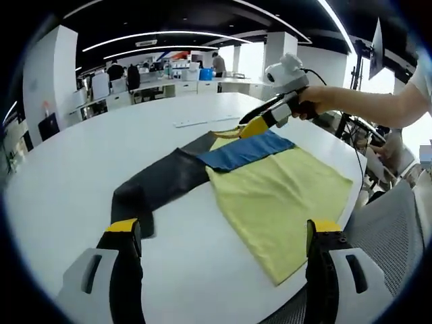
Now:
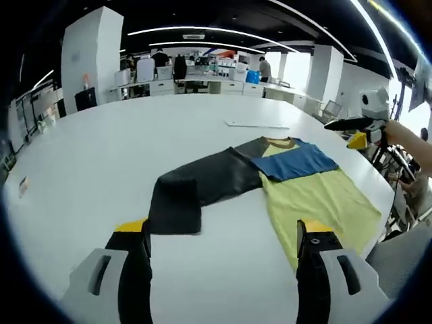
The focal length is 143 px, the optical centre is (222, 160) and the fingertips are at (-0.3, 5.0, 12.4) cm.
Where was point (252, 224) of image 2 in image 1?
[203, 218]
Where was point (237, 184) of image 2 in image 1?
[183, 183]
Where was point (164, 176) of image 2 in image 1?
[119, 188]
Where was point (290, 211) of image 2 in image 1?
[242, 198]
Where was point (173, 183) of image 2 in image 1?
[125, 193]
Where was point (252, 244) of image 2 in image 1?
[205, 236]
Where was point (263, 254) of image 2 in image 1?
[218, 244]
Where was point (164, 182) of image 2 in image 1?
[118, 194]
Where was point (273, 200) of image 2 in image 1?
[221, 190]
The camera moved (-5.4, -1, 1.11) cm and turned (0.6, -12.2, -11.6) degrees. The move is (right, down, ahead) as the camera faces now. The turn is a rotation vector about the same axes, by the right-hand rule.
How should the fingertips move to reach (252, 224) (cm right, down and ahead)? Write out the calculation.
Same point in image 1: (203, 218)
Lens distortion: too large to triangulate
Estimated depth ≈ 21.7 cm
Right of the camera ≈ 5.1 cm
Down from the camera ≈ 10.5 cm
Offset = (right, down, depth) - fingertips = (5.1, 10.5, 21.7) - (-0.3, 5.0, 12.4) = (5.4, 5.5, 9.3) cm
Would the fingertips close on that exact spot? no
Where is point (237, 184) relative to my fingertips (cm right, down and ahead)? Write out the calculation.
Same point in image 1: (183, 183)
Lens distortion: small
Corrected for the turn = (183, 183) rotated by (-0.6, 12.2, 11.6) degrees = (210, 179)
Shift in x = 210 - 237 = -27 px
Pixels from centre = 210 - 222 = -12 px
Depth = (focal length × move right - pixels from centre × move ahead) / shift = (143 × (-5.4) - (-12) × 1.11) / (-27) = (-772.2 - (-13.32)) / (-27) = -758.88 / (-27) = 28.1 cm
Right of the camera = (x - centre x) × depth / focal length = (237 - 222) × 28.1 / 143 = 2.9 cm
Down from the camera = (y - centre y) × depth / focal length = (184 - 160) × 28.1 / 143 = 4.7 cm
Offset = (right, down, depth) - fingertips = (2.9, 4.7, 28.1) - (-0.3, 5.0, 12.4) = (3.2, -0.3, 15.7) cm
Would the fingertips close on that exact spot? no
